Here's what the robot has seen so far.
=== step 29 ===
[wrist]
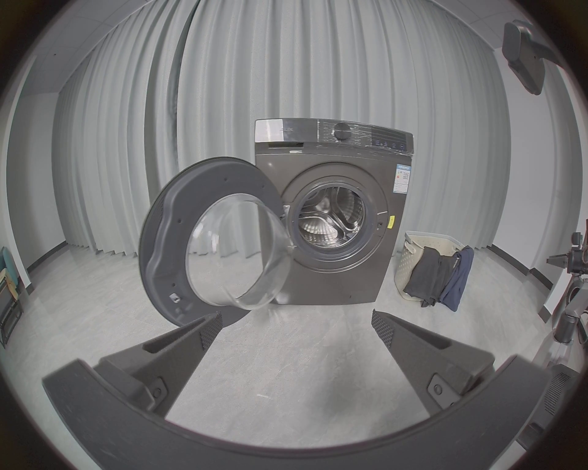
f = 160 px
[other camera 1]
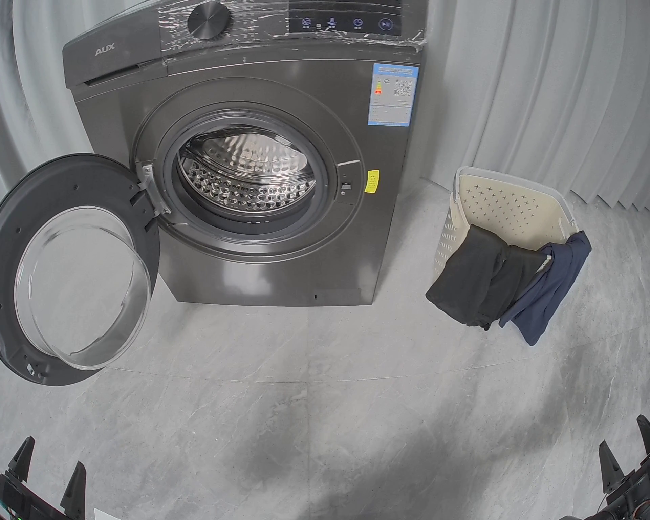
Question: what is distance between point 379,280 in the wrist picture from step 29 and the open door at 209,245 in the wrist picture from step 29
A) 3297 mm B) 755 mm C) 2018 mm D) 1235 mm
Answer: B)

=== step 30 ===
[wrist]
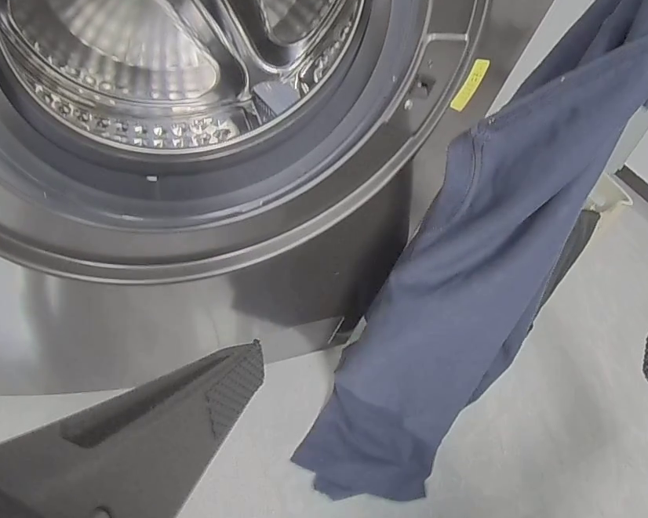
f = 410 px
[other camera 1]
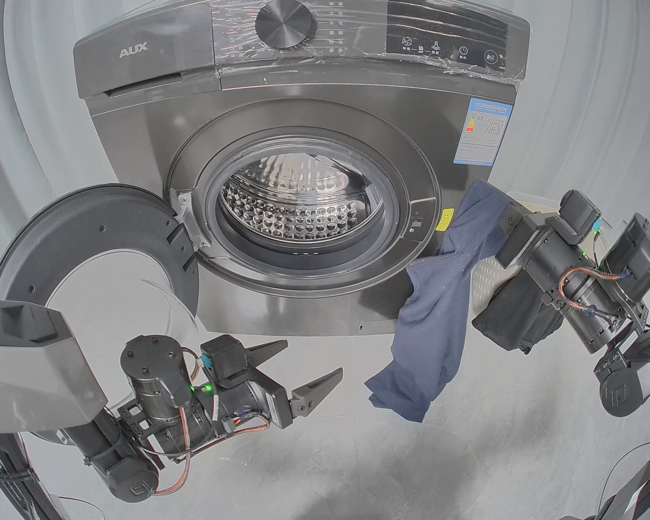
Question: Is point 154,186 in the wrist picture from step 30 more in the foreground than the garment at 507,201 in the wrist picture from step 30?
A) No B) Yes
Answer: A)

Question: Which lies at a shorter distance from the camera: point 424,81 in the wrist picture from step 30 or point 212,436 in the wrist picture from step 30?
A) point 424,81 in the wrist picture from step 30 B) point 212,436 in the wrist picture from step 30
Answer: B)

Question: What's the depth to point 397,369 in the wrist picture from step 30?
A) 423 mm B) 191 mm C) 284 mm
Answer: A)

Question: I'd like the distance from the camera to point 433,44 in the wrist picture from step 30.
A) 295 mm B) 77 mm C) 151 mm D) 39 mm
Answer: A)

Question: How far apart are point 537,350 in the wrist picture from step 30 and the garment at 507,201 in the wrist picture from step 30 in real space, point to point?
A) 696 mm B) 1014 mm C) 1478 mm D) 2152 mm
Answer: A)

